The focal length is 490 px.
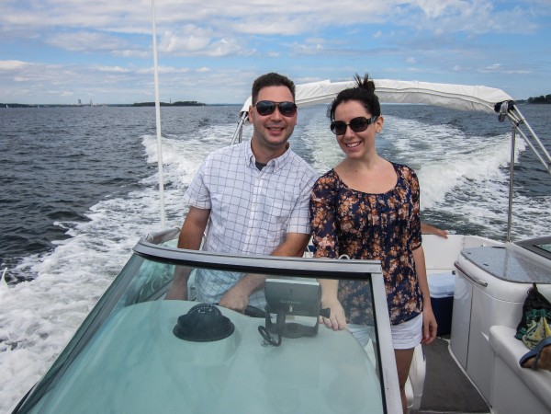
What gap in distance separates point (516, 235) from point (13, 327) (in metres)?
7.39

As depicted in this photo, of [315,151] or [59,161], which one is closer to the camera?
[315,151]

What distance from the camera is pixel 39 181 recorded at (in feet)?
50.5

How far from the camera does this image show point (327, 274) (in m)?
1.33

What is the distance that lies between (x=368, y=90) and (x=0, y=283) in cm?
629

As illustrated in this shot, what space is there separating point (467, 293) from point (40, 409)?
246cm

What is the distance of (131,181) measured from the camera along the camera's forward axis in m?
14.1

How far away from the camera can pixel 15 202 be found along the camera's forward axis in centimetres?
1245

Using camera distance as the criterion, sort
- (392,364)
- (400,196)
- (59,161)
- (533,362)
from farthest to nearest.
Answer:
(59,161) > (533,362) > (400,196) > (392,364)

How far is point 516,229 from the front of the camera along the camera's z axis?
335 inches

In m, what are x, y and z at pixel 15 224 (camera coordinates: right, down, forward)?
(-5.50, 0.38, 10.28)

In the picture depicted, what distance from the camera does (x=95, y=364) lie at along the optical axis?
1.26 meters

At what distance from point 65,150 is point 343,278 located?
80.9ft

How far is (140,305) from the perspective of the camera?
1.43 metres

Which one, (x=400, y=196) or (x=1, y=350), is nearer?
(x=400, y=196)

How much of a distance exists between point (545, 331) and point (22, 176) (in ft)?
56.7

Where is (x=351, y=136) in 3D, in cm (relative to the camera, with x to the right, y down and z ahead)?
(28, -26, 177)

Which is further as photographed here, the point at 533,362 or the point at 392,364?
the point at 533,362

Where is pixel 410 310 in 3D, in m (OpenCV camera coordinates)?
(0.51, 0.39, 1.86)

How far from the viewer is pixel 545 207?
34.0 feet

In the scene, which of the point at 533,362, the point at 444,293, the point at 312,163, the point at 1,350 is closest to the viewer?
the point at 533,362

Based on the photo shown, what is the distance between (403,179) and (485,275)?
50.0 inches

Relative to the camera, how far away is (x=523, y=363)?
7.18 feet
